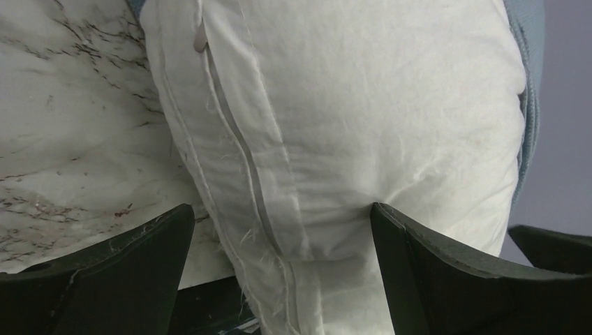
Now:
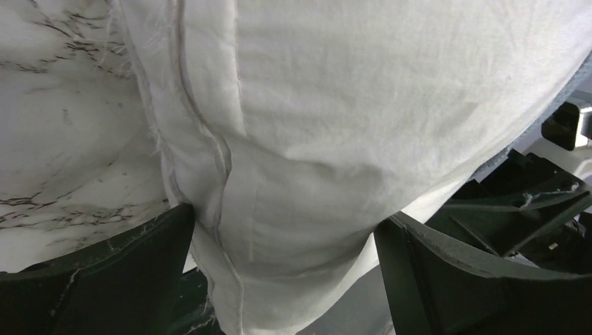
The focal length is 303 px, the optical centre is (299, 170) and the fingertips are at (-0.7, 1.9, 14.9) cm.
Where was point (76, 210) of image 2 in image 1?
[20, 196]
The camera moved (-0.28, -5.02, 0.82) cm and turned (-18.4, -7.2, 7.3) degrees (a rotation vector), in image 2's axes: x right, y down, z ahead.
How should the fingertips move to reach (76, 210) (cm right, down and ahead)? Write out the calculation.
Match in image 1: (20, 196)
Lens distortion: small
With the camera's turn undone = (20, 196) rotated by (18.4, 7.2, -7.3) degrees = (81, 130)
Shift in y = 130 - 210 = -80 px
Pixels from centre = 130 - 170 = -40 px
Depth = (focal length * move down - pixels from centre * move ahead) / shift = (303 * (-5.02) - (-40) * 0.82) / (-80) = (-1521.06 - (-32.8)) / (-80) = -1488.26 / (-80) = 18.6 cm
Right of the camera ≈ -13.9 cm
Down from the camera ≈ 2.5 cm
Offset = (right, down, depth) - fingertips = (-13.9, 2.5, 18.6) - (-0.7, 1.9, 14.9) = (-13.2, 0.6, 3.7) cm
Between the fingers? no
